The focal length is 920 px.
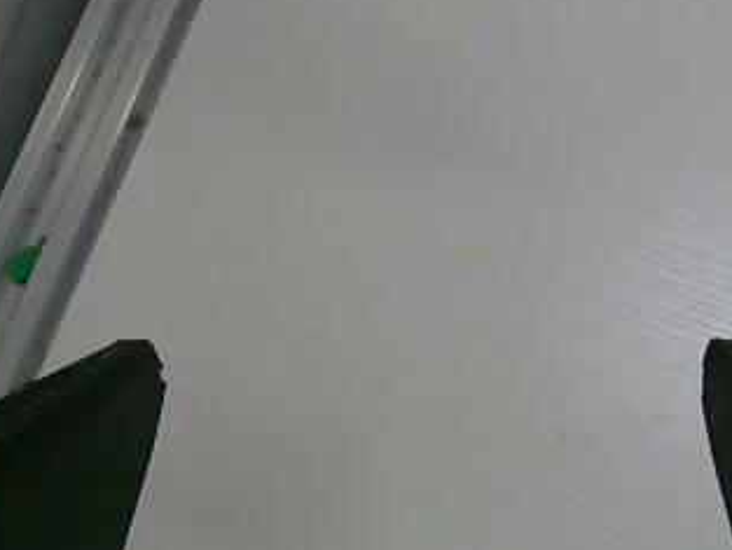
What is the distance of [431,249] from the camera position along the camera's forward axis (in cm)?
36.6

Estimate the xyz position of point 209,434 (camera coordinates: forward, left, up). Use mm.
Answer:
(362, 60, -61)

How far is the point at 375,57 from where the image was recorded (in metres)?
0.376

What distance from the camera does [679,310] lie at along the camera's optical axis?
358 mm

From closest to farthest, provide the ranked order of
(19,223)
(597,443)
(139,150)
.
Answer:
(597,443) < (139,150) < (19,223)

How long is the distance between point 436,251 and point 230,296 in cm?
8.3

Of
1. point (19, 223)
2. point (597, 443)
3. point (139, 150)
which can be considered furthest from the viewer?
point (19, 223)

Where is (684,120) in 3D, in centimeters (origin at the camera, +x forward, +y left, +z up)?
(36.6, -13.1, 6.4)

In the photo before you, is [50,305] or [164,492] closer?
[164,492]

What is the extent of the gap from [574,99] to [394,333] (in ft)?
0.396

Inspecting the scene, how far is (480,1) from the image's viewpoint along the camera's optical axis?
0.376 meters

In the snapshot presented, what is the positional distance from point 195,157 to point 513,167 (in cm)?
12.8

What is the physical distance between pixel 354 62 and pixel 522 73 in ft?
0.227

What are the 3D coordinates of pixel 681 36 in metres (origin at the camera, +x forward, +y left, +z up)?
(0.370, -0.132, 0.100)

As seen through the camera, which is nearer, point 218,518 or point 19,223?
point 218,518

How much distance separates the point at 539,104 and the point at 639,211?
0.198 ft

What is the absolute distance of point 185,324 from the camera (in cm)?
36.8

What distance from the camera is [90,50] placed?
1.371 feet

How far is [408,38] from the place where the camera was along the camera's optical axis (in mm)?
376

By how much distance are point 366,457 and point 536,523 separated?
71 millimetres

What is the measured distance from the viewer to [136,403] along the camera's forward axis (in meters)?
0.146

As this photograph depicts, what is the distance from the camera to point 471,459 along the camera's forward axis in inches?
14.00
